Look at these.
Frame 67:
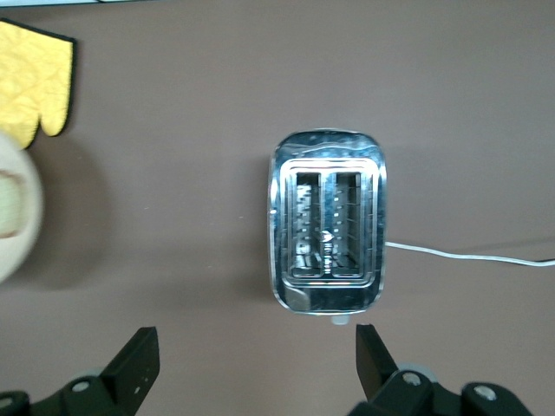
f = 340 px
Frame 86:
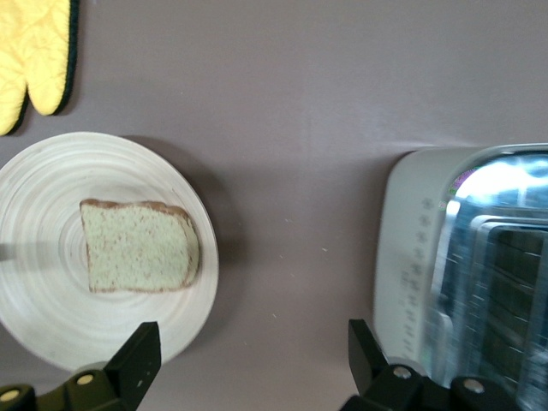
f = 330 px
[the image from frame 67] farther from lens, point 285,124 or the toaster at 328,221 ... Point 285,124
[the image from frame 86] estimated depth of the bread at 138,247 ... 0.395 m
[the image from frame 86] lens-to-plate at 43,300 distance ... 0.440 m
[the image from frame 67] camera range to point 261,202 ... 0.627 m
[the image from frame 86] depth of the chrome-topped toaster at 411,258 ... 0.278 m
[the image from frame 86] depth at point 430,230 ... 0.244 m
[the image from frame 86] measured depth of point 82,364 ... 0.440 m
